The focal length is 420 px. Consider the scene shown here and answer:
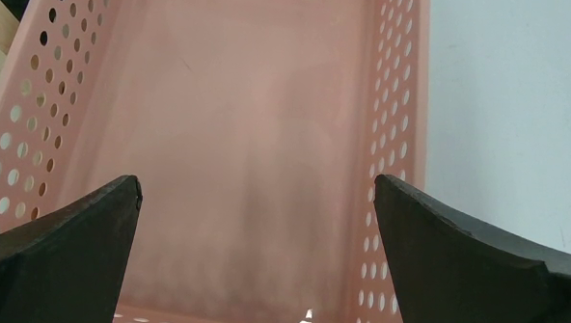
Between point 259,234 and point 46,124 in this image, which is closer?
point 46,124

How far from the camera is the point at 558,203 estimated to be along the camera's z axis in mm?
292

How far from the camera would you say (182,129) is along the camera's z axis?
10.91 inches

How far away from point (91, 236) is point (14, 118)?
5.35 inches

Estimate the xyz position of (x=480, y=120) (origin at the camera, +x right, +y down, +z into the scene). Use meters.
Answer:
(0.138, -0.030, 0.303)

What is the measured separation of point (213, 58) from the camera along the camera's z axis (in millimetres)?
294

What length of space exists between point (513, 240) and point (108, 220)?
0.335ft

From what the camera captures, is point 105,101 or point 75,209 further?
point 105,101

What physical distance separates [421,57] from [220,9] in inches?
6.29

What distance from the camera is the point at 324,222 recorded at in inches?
10.65

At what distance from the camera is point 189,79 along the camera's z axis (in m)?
0.29

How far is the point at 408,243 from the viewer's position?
12.0 centimetres

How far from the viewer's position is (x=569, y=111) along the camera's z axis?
31.2cm

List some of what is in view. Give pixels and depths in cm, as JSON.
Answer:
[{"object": "pink basket", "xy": [402, 95], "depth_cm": 23.0}]

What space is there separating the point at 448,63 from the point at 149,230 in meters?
0.24

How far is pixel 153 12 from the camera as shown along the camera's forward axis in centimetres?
29.9

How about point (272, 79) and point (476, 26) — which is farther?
point (476, 26)

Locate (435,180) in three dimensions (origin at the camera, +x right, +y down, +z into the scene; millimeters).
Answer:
(100, 12, 287)
